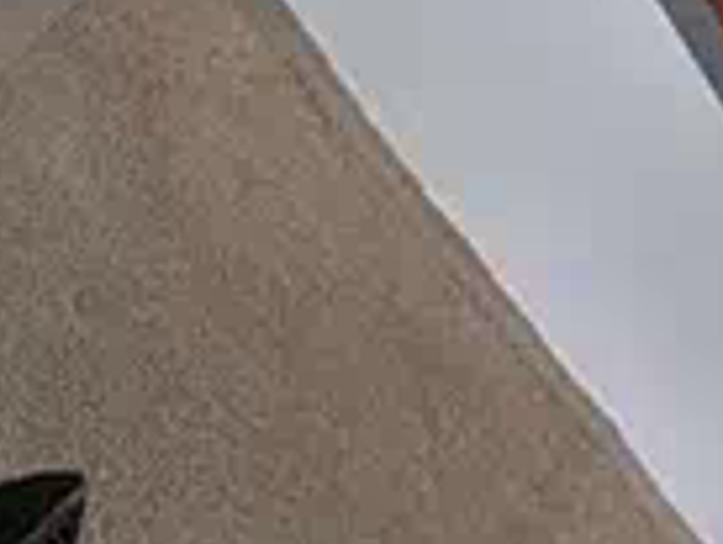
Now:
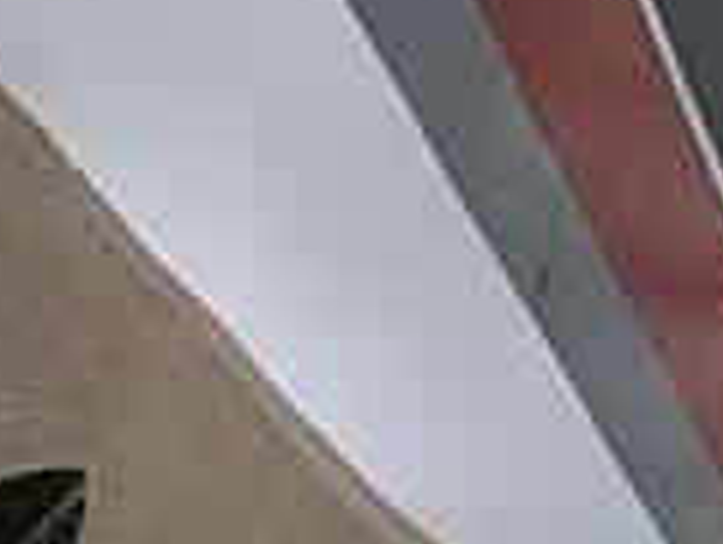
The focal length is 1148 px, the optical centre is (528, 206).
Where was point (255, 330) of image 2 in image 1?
[659, 453]
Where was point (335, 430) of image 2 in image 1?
out of view
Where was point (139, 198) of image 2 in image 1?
[545, 322]
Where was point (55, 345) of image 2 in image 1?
[483, 487]
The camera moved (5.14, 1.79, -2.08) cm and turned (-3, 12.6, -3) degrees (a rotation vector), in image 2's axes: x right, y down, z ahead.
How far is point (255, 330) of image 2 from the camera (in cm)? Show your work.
In image 1: (659, 453)
Lens distortion: small
Without the rotation = (659, 453) rotated by (3, -12.6, 3) degrees = (394, 390)
Parallax in x = 394 - 255 = 139 px
Pixels from centre = 394 - 528 = -134 px
Depth = (focal length · move right - pixels from centre · move ahead) / parallax = (1148 · 5.14 - (-134) · (-2.08)) / 139 = (5900.72 - 278.72) / 139 = 5622 / 139 = 40.4 cm
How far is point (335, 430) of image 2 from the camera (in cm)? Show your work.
In image 1: out of view, so can't triangulate
Estimated depth ≈ 43.2 cm
